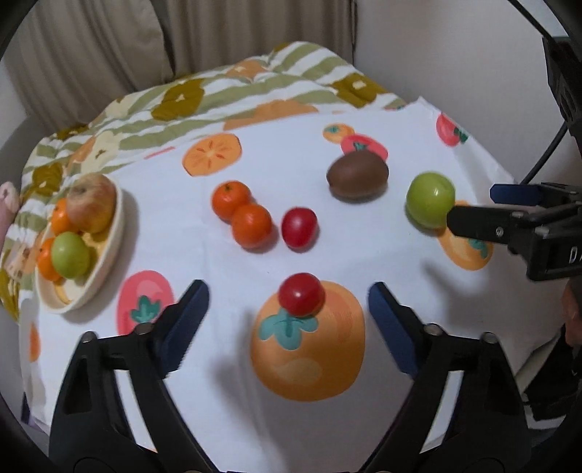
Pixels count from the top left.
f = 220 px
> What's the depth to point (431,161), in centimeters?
24.8
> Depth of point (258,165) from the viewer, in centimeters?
25.3
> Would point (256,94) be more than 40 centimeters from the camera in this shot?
Yes
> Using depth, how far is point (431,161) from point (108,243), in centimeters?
38.9
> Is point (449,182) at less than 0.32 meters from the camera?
Yes
